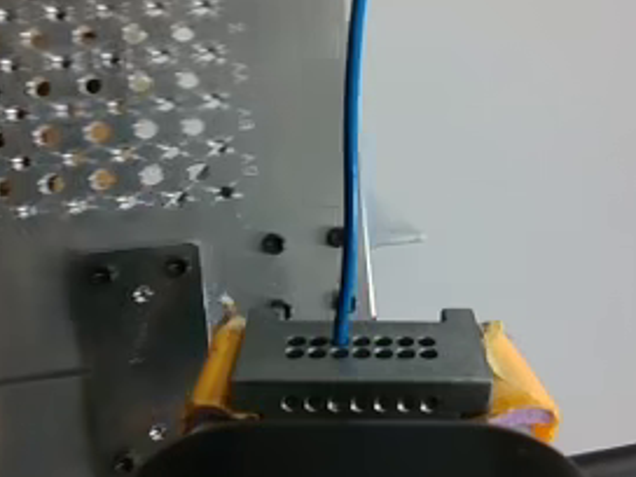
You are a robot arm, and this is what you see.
> What is the distance between the camera and pixel [66, 43]?
30.1 centimetres
> Does pixel [445, 305] lie beyond 18 centimetres of the camera?
yes
> please estimate depth for pixel [426, 225]
36.0 centimetres
> What's the camera's distance to pixel [143, 104]?
30.7 centimetres
> Tell me how far it is between pixel [66, 43] and pixel [426, 225].
18.6 centimetres
> what depth is pixel [550, 106] at
36.9 centimetres
> Camera distance of pixel [391, 288]?
35.7 centimetres
> how far away is pixel [550, 106] from pixel [391, 288]
12.9 centimetres
